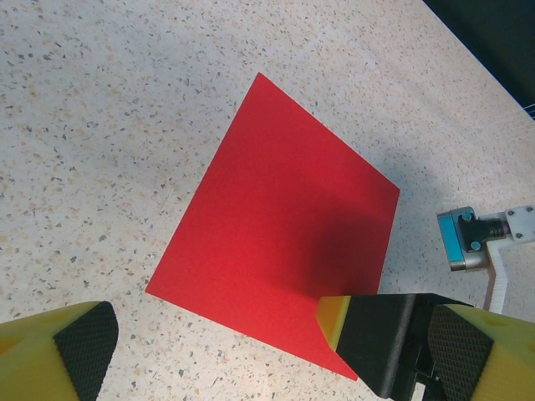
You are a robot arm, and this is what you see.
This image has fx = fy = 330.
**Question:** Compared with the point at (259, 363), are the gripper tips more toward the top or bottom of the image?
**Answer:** top

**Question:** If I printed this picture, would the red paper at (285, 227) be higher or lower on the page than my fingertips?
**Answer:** higher

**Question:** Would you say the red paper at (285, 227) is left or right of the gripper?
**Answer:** right

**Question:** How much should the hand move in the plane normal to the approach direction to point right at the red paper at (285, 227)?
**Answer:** 1.0 centimetres to the right, 6.7 centimetres down

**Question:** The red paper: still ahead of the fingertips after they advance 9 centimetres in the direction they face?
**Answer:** yes

